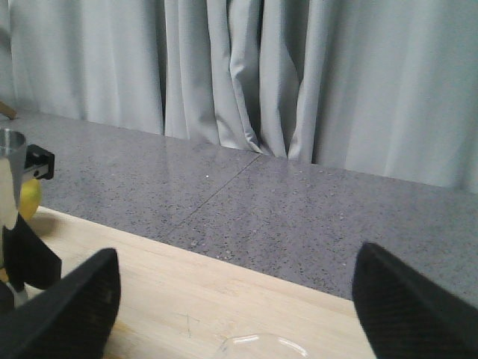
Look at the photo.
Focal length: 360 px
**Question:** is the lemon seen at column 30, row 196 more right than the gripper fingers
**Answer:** no

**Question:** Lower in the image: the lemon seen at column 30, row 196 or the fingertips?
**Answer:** the fingertips

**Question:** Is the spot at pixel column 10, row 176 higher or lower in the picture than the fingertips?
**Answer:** higher

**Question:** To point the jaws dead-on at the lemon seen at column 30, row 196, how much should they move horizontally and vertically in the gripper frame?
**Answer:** 18.0 centimeters to the left, 6.1 centimeters down

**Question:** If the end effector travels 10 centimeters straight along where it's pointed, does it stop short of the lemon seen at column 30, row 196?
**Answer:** yes

